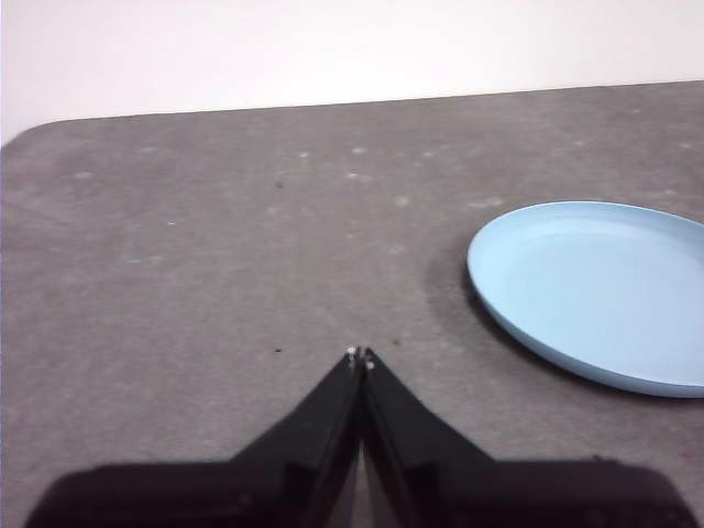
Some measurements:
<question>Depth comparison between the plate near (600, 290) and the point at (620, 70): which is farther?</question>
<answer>The point at (620, 70).</answer>
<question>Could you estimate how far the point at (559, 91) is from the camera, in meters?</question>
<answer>Approximately 0.765 meters.</answer>
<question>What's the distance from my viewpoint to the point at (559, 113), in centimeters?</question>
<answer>Approximately 68.0 centimeters.</answer>
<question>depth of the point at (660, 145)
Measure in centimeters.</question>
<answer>Approximately 57.9 centimeters.</answer>
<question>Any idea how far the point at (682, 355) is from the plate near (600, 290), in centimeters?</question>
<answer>Approximately 6.6 centimeters.</answer>
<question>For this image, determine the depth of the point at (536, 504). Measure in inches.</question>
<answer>Approximately 2.0 inches.</answer>
